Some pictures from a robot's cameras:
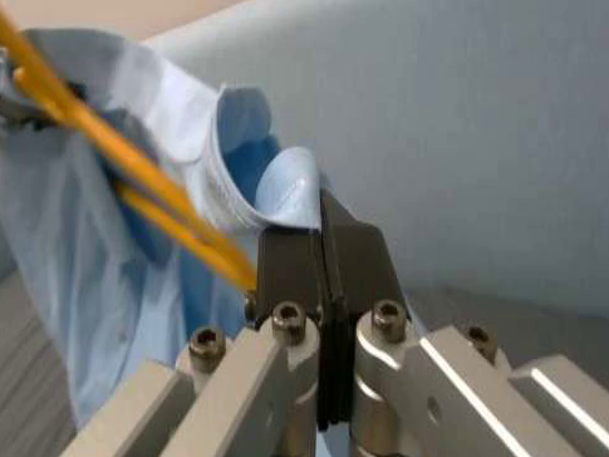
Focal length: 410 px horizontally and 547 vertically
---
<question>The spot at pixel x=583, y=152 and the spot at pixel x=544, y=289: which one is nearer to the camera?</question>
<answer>Going with the spot at pixel x=583, y=152.</answer>
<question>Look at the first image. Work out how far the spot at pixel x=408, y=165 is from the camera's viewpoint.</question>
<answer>The spot at pixel x=408, y=165 sits about 597 mm away.</answer>
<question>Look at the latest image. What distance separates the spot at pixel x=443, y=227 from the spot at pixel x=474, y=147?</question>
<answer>Looks like 102 mm.</answer>
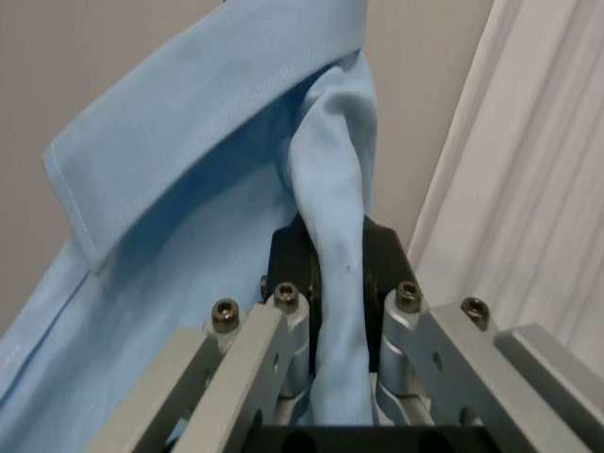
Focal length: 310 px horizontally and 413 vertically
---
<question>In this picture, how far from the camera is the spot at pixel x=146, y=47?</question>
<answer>416 mm.</answer>
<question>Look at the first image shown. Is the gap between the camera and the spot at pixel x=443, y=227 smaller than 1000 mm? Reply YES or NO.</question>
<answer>YES</answer>
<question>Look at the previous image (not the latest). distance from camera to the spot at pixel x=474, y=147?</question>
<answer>Somewhere near 543 mm.</answer>
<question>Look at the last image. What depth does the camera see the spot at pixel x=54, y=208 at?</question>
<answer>Around 391 mm.</answer>
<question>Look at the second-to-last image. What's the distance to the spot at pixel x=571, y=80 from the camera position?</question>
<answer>That's 467 mm.</answer>
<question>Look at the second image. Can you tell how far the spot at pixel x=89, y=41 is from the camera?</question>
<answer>Looks like 389 mm.</answer>
